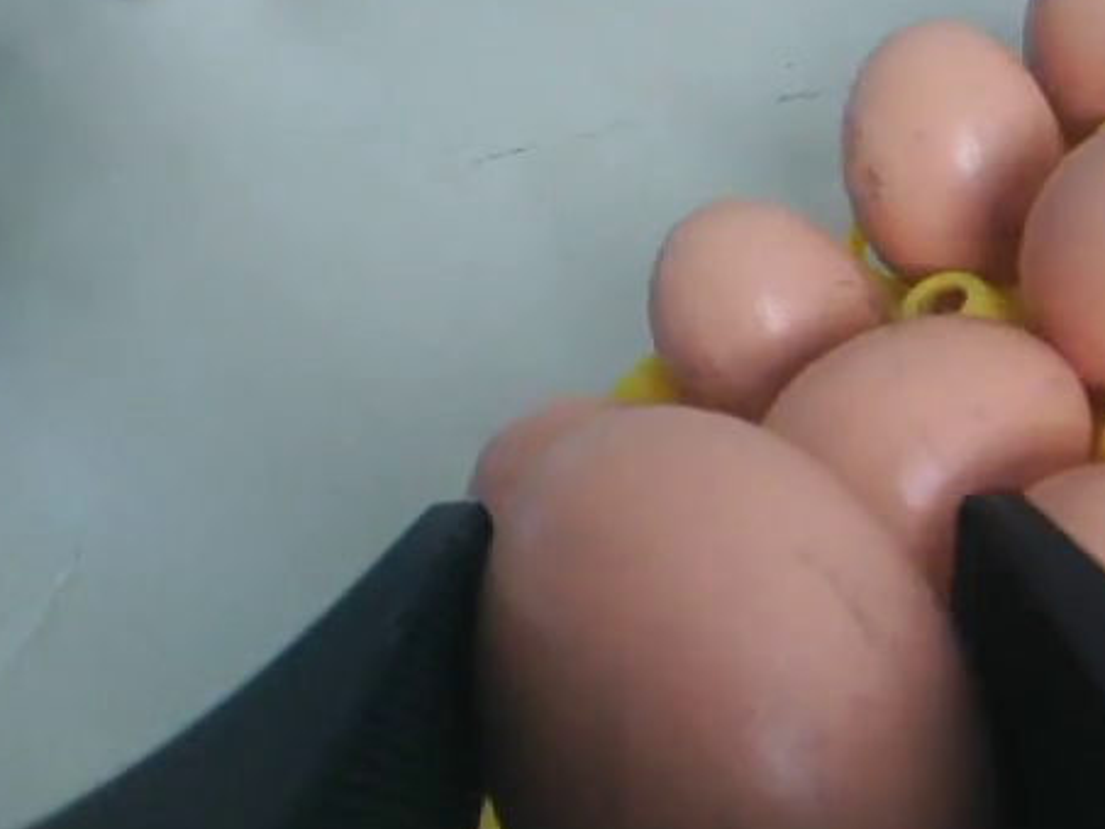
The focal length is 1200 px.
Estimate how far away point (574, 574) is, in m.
0.10
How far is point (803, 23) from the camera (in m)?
0.40
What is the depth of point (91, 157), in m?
0.67
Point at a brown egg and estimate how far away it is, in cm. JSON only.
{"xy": [725, 688], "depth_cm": 8.8}
